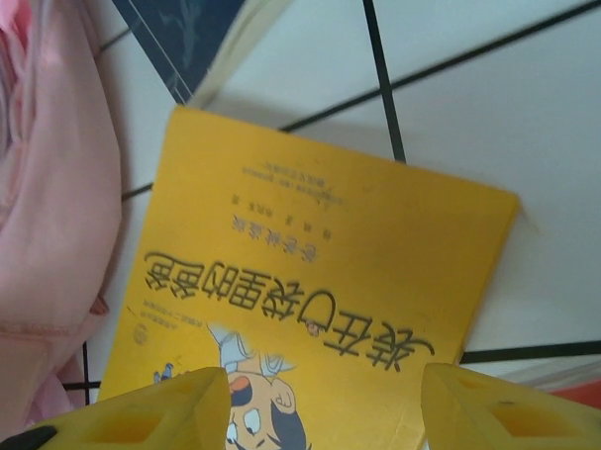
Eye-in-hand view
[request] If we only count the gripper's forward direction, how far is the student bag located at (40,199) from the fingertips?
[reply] 4.6in
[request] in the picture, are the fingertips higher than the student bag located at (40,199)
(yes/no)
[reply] No
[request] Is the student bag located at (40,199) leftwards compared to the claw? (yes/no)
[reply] Yes
